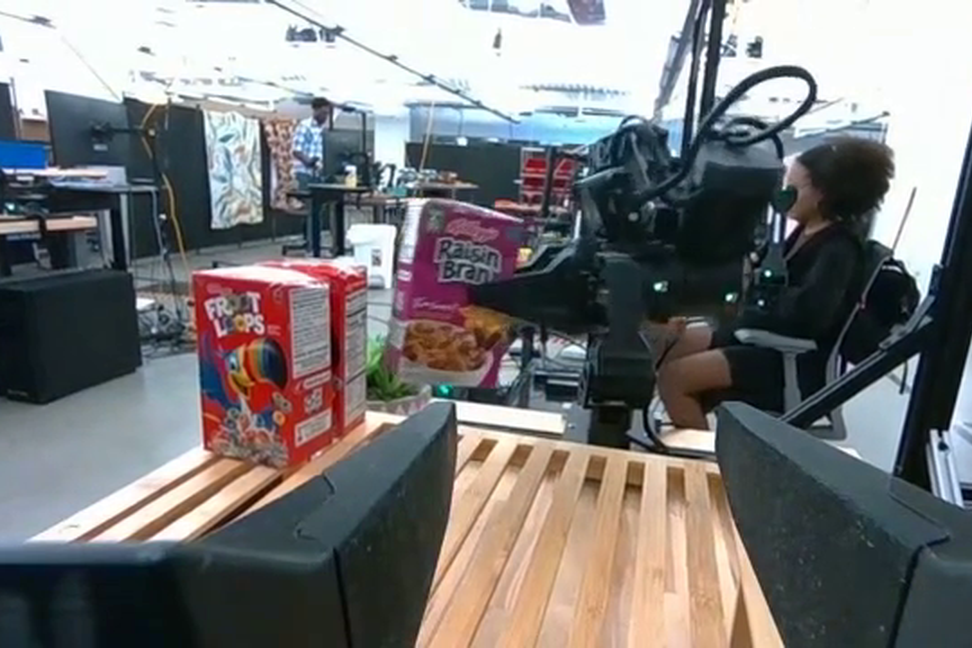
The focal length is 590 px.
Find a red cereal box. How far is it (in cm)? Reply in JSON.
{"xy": [260, 305], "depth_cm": 35.4}
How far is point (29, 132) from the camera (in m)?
3.67
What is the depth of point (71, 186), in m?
3.39
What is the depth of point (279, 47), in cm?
467.2
